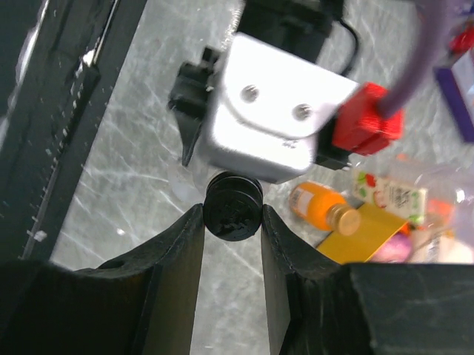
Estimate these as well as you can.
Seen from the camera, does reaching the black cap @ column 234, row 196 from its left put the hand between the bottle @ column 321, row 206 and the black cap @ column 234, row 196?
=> no
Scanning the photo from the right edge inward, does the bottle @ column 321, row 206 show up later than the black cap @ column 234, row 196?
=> no
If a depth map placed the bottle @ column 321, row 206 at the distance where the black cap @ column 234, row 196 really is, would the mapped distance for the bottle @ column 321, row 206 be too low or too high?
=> too low
